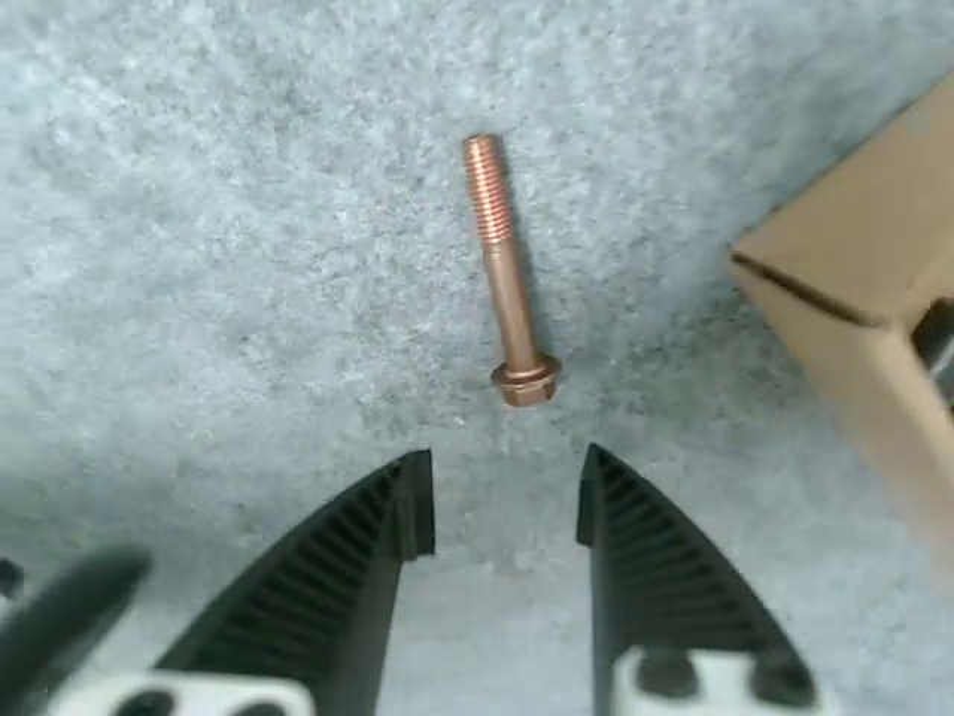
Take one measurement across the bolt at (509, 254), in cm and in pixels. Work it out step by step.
Physical size ≈ 7.6 cm
Edge pixels: (495, 137), (529, 404)
Size in the image = √((529 - 495)² + (404 - 137)²) = 269 px
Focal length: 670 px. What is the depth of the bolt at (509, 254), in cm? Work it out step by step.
Depth = focal length · physical size / size in the image = 670 · 7.6 / 269 = 18.9 cm
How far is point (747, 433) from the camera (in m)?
0.223
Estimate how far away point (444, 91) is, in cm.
17.0
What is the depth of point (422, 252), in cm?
18.6
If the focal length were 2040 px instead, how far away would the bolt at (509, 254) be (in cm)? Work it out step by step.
Depth = focal length · physical size / size in the image = 2040 · 7.6 / 269 = 57.6 cm
